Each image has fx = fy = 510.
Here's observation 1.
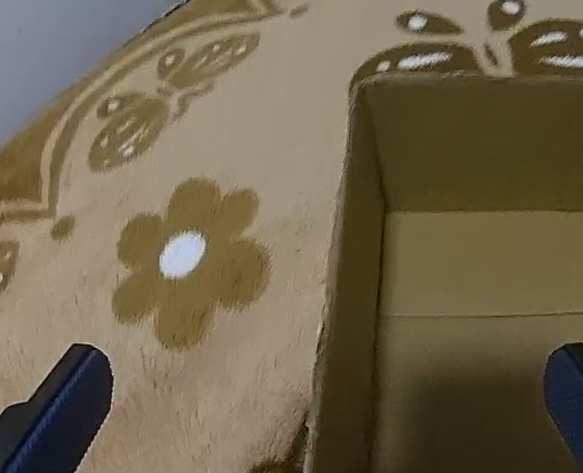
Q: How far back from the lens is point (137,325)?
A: It's 31.5 centimetres away.
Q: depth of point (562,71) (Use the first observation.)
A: The camera is 34.2 centimetres from point (562,71).
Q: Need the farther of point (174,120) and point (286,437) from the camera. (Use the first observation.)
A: Point (174,120) is the farther one.
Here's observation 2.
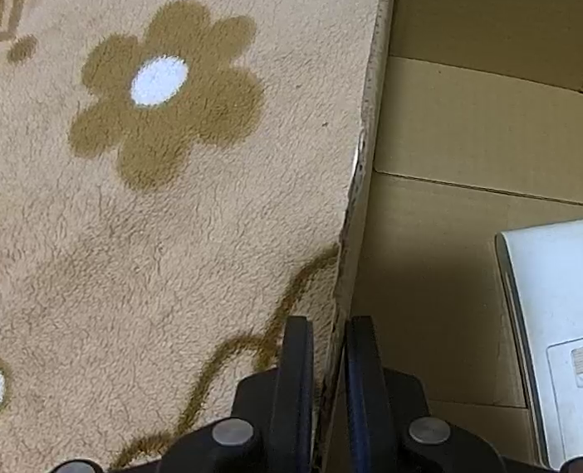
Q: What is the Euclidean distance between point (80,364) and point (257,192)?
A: About 11.6 centimetres, straight-line.
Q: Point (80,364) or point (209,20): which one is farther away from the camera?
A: Point (209,20) is the more distant one.
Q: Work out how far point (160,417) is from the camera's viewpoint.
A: Around 20.6 centimetres.
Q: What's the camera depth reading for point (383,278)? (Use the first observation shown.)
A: It's 28.9 centimetres away.
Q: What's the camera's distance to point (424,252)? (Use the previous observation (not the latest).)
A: Roughly 29.1 centimetres.
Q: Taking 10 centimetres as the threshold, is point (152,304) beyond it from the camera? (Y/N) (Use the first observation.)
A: Y
